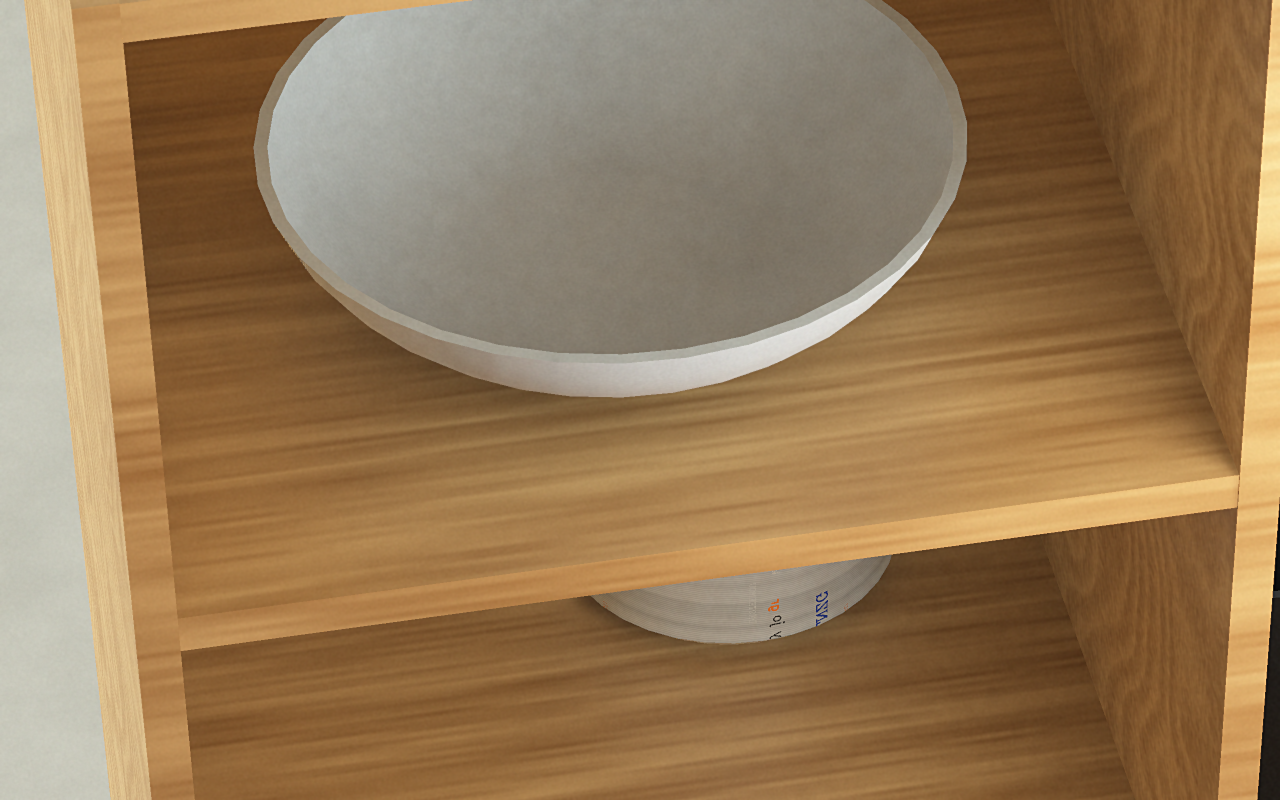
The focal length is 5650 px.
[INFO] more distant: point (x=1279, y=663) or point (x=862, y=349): Point (x=1279, y=663).
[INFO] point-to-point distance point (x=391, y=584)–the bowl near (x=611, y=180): 0.4 feet.
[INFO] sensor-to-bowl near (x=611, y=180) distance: 4.1 feet.
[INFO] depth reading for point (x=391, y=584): 3.8 feet.
